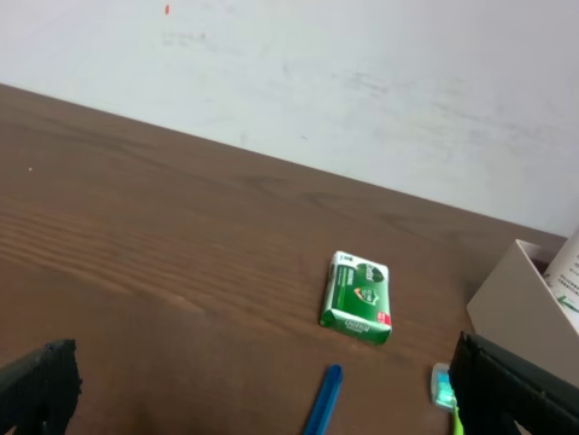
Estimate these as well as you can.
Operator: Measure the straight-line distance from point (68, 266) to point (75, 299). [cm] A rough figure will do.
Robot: 4 cm
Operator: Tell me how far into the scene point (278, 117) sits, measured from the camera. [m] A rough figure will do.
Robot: 0.59 m
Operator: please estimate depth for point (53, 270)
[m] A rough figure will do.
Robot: 0.31 m
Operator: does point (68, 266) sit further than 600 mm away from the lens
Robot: no
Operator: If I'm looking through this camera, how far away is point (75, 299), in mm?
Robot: 291 mm
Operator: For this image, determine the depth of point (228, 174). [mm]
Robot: 533 mm
